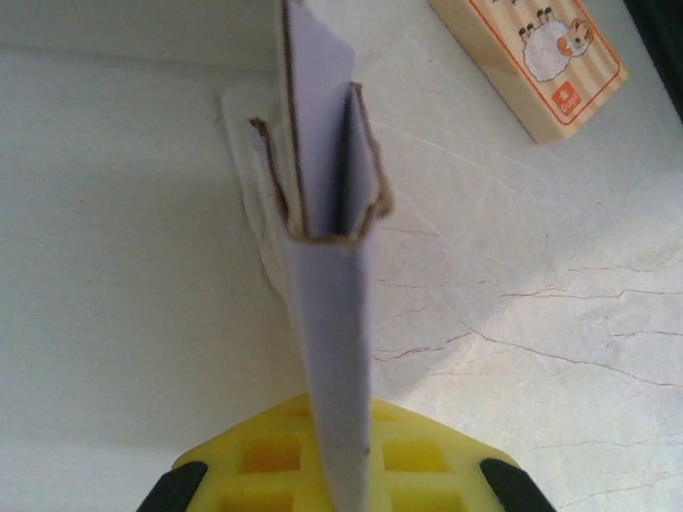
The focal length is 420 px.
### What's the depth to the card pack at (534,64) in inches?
4.7

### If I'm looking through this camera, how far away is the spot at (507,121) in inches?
5.4

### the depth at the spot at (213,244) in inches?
4.9

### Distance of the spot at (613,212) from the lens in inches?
5.9

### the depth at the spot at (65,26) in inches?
4.3

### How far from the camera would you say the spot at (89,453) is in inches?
4.9

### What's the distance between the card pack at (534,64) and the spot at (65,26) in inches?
5.1

